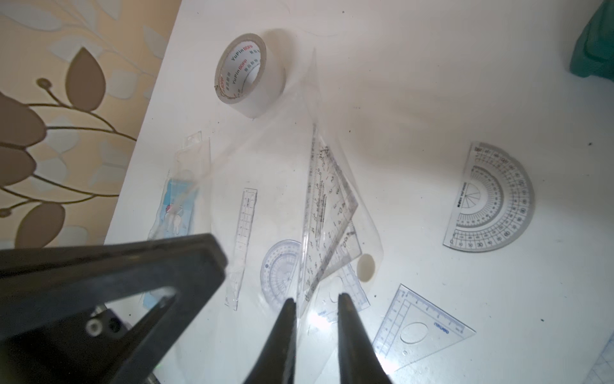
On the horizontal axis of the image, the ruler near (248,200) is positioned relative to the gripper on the left.
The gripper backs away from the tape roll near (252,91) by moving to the right.
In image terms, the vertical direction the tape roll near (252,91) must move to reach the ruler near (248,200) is down.
